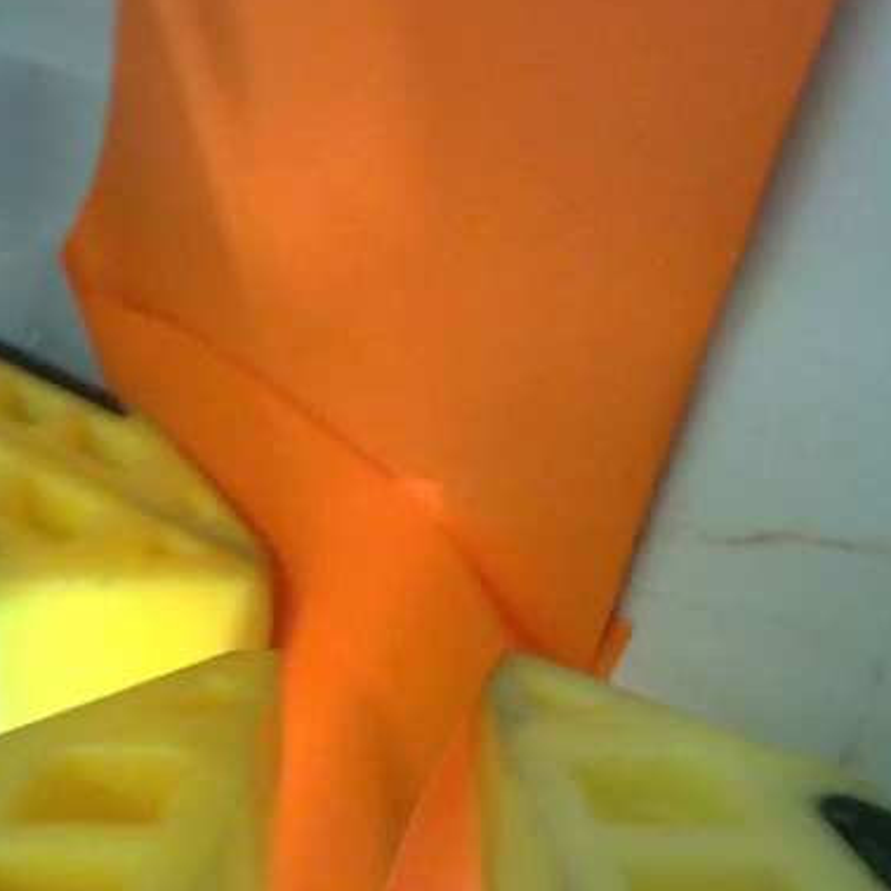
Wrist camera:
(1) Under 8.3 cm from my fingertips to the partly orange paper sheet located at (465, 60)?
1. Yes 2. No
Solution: 1
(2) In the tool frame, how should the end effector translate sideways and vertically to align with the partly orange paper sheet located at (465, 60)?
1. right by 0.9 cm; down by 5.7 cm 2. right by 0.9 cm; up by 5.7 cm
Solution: 2
